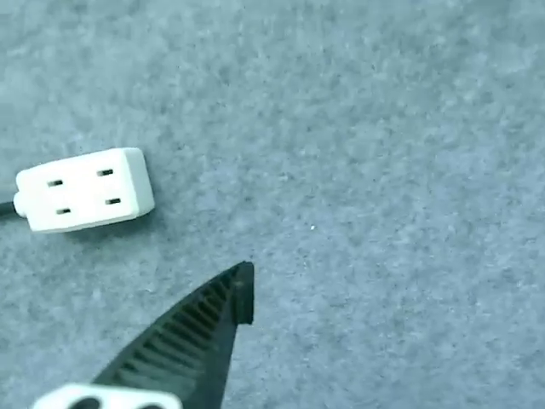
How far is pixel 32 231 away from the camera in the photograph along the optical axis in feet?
0.52

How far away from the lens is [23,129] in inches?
6.60

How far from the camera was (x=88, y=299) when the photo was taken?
183 mm

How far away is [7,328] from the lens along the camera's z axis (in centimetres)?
18.5

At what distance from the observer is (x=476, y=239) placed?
0.18 metres

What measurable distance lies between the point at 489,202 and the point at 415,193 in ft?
0.11

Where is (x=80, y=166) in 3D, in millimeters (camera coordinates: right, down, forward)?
(-80, -15, 152)

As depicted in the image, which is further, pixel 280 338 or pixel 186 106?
pixel 280 338

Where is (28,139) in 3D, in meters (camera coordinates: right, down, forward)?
(-0.111, -0.029, 0.169)

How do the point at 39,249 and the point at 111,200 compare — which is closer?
the point at 111,200

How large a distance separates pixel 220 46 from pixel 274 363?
0.491 ft

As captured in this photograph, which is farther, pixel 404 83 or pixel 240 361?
pixel 240 361

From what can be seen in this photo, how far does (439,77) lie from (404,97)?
0.055 ft

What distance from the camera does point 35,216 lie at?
15.6 cm

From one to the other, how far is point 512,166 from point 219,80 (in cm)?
13.6

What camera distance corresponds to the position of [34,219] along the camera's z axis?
0.513 ft

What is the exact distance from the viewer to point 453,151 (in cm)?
17.3

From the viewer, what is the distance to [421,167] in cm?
17.4

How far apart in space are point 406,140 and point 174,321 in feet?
0.41

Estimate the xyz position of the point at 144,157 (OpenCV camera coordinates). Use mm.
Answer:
(-62, -21, 171)

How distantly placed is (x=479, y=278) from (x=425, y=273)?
26 mm
